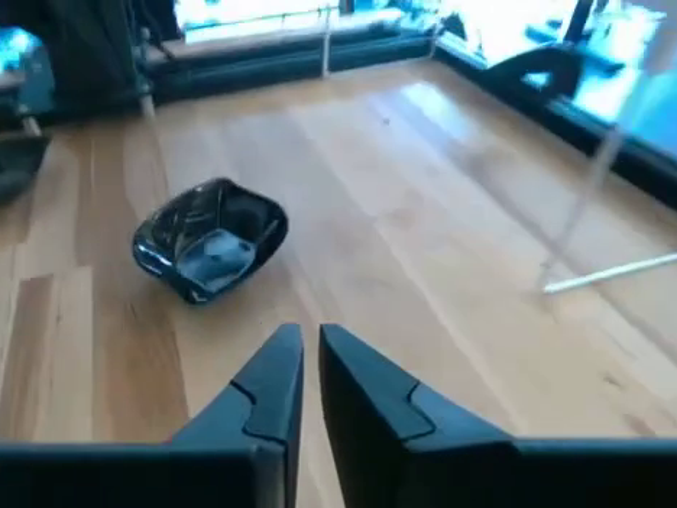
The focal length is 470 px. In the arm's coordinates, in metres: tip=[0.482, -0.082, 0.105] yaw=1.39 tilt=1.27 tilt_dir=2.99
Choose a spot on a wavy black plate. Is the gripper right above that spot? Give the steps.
Wavy black plate: at (211, 238)
Going straight down, the gripper lands: below the picture
Gap right in the picture ≈ -0.051 m
Gap up in the picture ≈ 0.148 m
Picture right, in the arm's axes = (cos(yaw), sin(yaw)) = (cos(1.39), sin(1.39)) = (0.180, 0.984)
Picture up, in the arm's axes = (-sin(yaw), cos(yaw)) = (-0.984, 0.180)
Move = gap right × picture right + gap up × picture up = -0.051 × (0.180, 0.984) + 0.148 × (-0.984, 0.180) = (-0.155, -0.024) m
Target = tip + move = (0.482, -0.082) + (-0.155, -0.024) = (0.327, -0.106) m
Distance to move = √((-0.155)² + (-0.024)²) = 0.157 m
Lined up (within 0.02 m)? 0.157 ≥ 0.02, so no
